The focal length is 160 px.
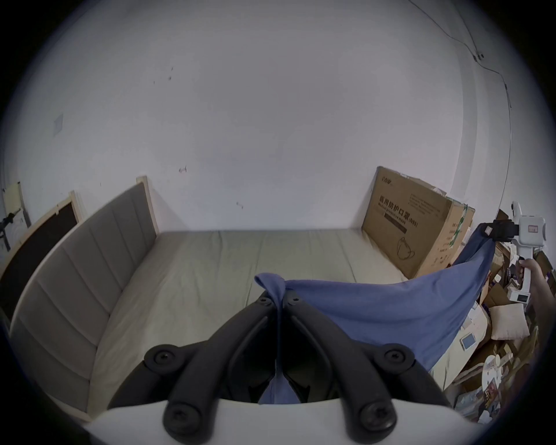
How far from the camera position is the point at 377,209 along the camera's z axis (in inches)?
41.10

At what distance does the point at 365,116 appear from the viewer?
808 millimetres

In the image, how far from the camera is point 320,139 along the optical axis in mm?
862

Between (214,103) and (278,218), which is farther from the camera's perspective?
(278,218)

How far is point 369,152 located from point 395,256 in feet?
2.301

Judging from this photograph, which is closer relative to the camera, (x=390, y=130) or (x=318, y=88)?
(x=318, y=88)

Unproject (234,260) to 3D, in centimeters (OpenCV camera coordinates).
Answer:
(-21.9, 18.9, 79.6)

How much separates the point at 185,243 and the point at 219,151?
563mm

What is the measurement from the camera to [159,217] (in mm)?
923

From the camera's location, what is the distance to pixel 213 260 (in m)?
0.781

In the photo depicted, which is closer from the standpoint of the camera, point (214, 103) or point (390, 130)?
point (214, 103)

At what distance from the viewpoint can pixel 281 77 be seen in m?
0.654

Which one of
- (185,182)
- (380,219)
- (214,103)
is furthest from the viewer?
(380,219)

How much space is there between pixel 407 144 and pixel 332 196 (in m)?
0.778

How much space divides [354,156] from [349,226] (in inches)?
20.97

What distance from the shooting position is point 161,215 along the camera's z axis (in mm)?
920

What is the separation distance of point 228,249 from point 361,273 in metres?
0.721

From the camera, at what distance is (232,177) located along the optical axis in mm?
898

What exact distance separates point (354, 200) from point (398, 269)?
56.7 centimetres

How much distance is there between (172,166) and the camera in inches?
31.27

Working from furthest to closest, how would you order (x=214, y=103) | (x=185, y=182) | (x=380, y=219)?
1. (x=380, y=219)
2. (x=185, y=182)
3. (x=214, y=103)

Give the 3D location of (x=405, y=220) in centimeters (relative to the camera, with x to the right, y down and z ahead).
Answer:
(74.9, -1.9, 78.7)

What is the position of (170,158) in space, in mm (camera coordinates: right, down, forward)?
(-615, -373, 770)
